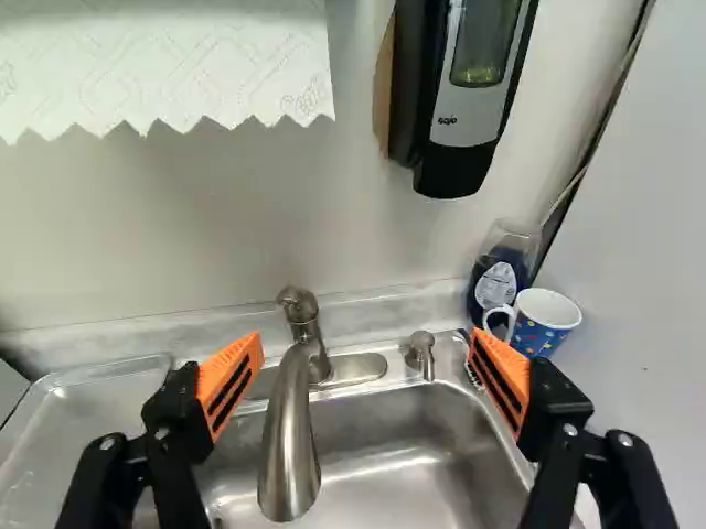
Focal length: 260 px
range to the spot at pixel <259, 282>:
462 millimetres.
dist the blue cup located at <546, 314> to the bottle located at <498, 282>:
85 millimetres.
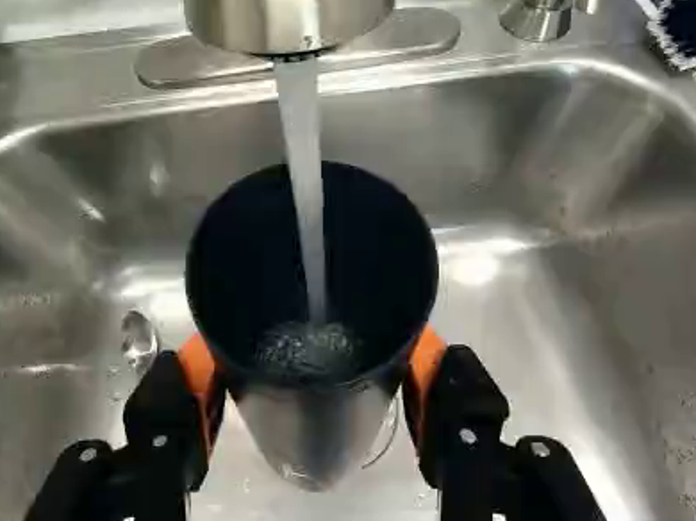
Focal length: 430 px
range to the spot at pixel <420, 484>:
400 millimetres.
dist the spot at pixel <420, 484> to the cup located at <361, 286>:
295 millimetres.
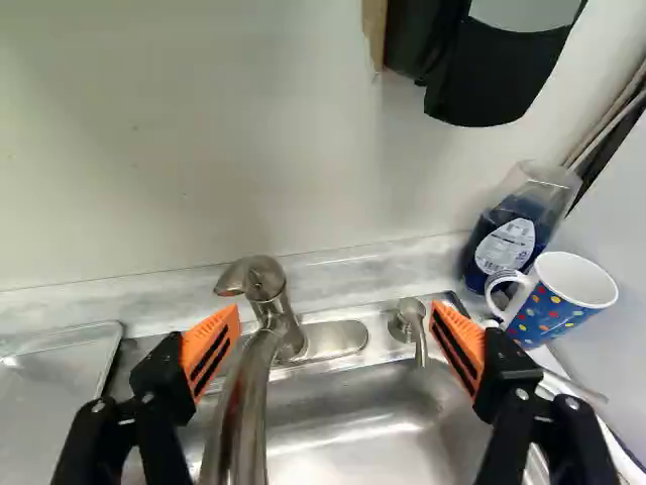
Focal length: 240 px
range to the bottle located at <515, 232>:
315 millimetres.
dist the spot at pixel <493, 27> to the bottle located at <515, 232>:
249 millimetres.
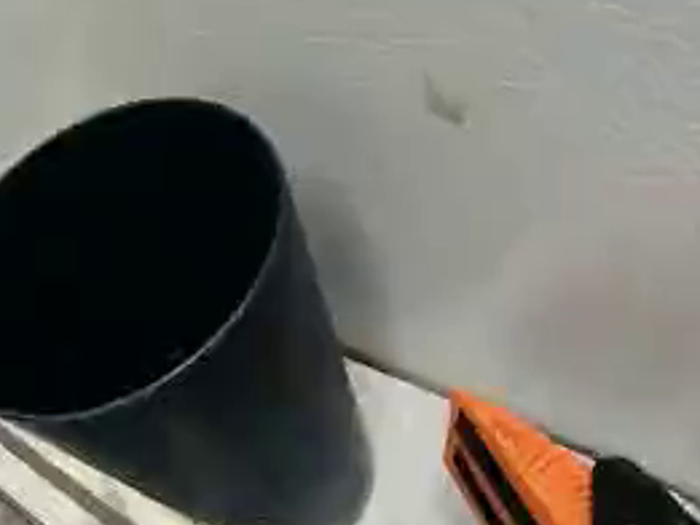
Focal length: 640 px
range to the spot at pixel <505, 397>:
259 millimetres.
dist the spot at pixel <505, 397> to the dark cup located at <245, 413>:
145 millimetres.
